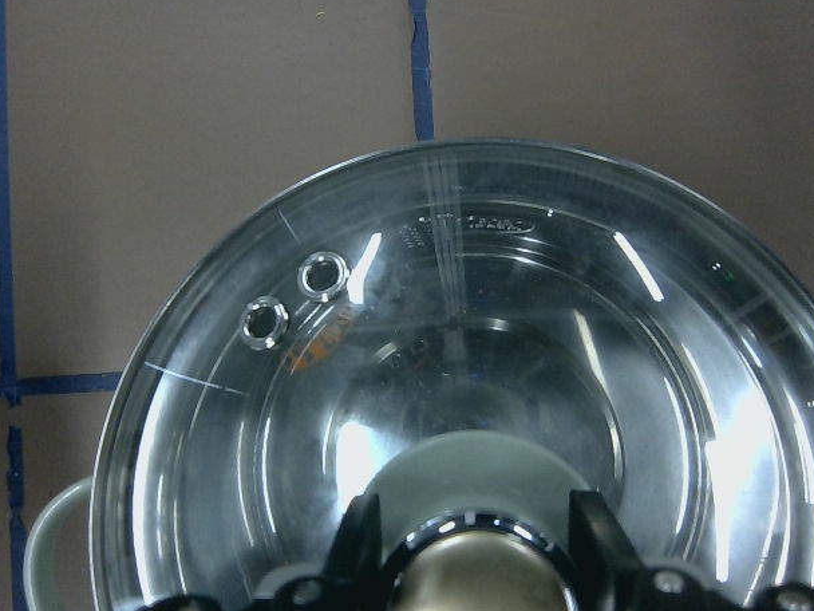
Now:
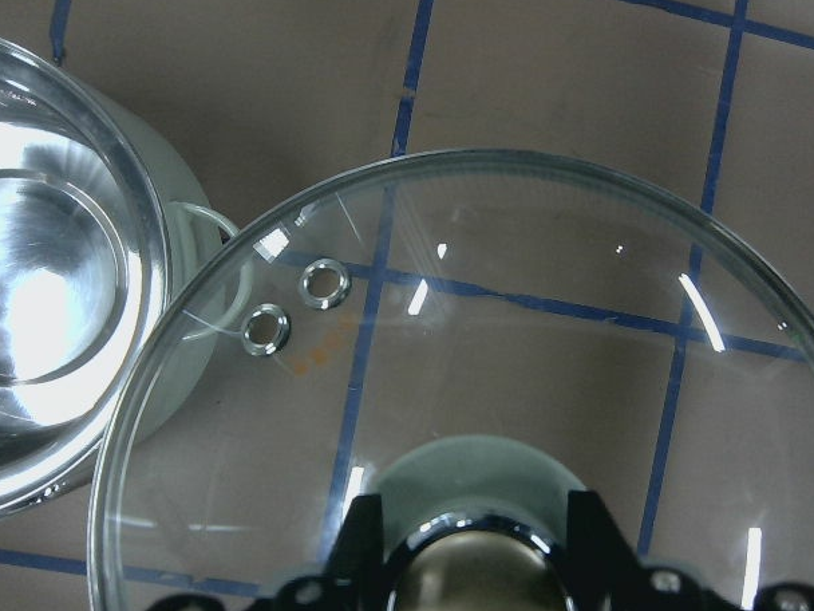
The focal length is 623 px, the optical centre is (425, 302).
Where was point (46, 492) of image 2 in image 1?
out of view
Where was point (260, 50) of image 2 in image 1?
[683, 75]
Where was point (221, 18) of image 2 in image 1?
[622, 50]
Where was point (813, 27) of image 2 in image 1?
out of view
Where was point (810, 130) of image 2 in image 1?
out of view
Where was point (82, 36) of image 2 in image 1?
[457, 128]
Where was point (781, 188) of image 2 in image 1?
out of view
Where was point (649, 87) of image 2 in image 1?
out of view
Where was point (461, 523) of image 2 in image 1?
moved
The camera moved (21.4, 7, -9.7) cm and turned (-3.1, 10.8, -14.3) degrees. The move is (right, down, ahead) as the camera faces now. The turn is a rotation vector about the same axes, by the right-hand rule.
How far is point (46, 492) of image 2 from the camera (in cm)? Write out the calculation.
In image 1: out of view, so can't triangulate
Estimated depth ≈ 30.9 cm
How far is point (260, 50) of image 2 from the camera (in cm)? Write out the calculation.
In image 1: (683, 75)
Lens distortion: small
Corrected for the turn = (683, 75) rotated by (3.1, -10.8, 14.3) degrees = (607, 106)
Shift in x = 607 - 260 = 347 px
Pixels from centre = 607 - 425 = 182 px
Depth = (focal length * move right - pixels from centre * move ahead) / shift = (623 * 21.4 - 182 * (-9.7)) / 347 = (13332.2 - (-1765.4)) / 347 = 15097.6 / 347 = 43.5 cm
